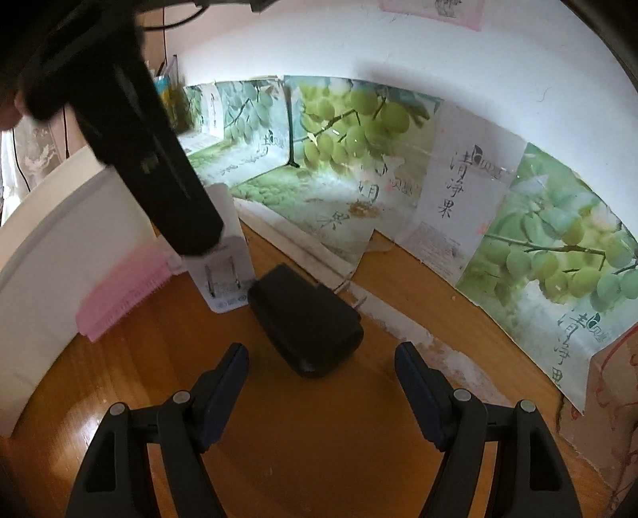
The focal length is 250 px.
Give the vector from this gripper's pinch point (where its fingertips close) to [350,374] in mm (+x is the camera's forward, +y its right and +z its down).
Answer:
(-12, 13, 10)

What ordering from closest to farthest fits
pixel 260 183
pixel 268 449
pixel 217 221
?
pixel 217 221 < pixel 268 449 < pixel 260 183

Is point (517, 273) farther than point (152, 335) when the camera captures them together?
Yes

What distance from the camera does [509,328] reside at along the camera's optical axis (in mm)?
132

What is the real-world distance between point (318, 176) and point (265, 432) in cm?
22.2

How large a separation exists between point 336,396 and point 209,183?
9.19 inches

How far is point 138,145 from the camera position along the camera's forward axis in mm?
37

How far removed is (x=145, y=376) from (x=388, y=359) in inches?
5.42

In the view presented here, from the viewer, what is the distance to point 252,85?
0.20m

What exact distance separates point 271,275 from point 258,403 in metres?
0.07

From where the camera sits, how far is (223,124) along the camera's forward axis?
0.963 feet

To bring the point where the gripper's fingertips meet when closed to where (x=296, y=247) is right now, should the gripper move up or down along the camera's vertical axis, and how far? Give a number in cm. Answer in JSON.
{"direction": "up", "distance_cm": 6.0}

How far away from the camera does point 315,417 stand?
103mm

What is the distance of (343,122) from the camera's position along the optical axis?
0.578 feet

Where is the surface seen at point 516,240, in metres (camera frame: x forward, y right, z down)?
(0.132, 0.135, -0.029)

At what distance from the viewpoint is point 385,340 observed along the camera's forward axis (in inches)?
5.10

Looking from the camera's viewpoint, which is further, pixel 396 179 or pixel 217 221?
pixel 396 179

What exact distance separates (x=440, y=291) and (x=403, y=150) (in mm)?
106

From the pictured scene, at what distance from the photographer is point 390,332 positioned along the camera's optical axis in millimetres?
132

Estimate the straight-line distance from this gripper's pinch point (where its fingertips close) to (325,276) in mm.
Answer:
46

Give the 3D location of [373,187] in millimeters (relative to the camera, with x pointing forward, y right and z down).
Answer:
(202, 44, -82)

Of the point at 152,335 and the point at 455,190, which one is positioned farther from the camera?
the point at 455,190

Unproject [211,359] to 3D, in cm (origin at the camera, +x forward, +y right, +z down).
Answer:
(11.8, -6.0, 4.2)

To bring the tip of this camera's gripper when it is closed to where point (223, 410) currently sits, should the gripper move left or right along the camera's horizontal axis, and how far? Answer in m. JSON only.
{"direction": "left", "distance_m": 0.038}

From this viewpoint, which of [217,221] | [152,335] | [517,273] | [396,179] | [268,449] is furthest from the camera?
[396,179]

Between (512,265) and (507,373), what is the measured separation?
8.0cm

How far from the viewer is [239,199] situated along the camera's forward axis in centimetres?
20.2
